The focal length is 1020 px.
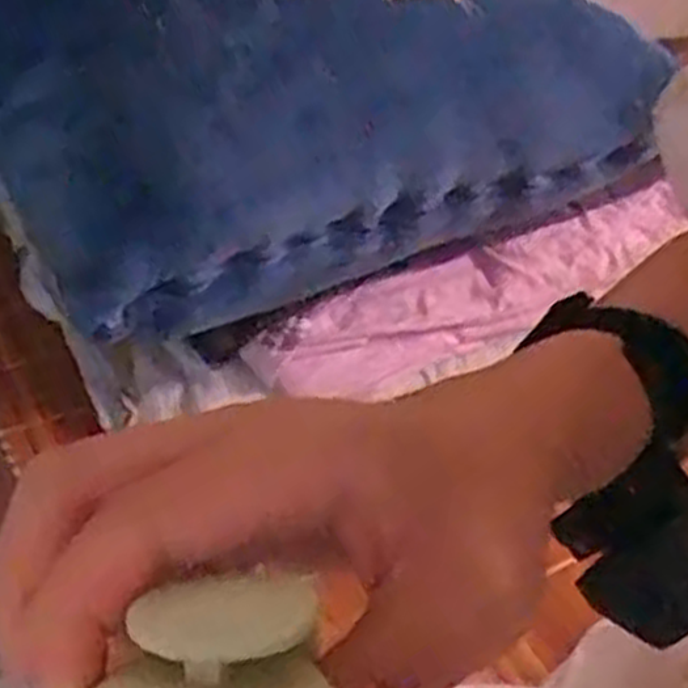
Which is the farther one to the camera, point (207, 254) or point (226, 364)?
point (226, 364)

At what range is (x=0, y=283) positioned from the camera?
2.621 ft

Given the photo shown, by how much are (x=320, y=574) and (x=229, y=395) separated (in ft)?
1.601

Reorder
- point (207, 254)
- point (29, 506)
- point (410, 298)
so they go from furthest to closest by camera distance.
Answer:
1. point (410, 298)
2. point (207, 254)
3. point (29, 506)

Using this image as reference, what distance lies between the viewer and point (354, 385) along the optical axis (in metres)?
0.705

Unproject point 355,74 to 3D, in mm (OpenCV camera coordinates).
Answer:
(7, -161, 604)

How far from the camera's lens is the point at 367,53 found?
61.1cm

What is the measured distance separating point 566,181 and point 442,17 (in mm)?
140

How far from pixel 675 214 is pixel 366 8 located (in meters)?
0.330

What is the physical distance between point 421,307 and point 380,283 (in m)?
0.034

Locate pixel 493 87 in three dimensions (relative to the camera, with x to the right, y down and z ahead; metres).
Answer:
(0.094, -0.163, 0.651)

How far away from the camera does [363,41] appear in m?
0.611

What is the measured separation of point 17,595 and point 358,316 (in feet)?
1.759

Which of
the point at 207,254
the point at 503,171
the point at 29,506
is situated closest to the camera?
the point at 29,506

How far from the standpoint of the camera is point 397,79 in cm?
61.8

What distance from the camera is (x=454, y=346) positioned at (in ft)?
2.413

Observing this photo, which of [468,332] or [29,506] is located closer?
[29,506]

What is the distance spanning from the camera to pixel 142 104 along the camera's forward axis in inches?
23.15

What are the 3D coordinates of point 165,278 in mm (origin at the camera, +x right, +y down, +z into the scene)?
(-96, -35, 540)

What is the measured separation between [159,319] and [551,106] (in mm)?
295

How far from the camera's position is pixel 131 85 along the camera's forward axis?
583 millimetres

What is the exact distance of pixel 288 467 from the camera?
0.615 feet

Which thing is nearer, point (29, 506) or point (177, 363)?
point (29, 506)
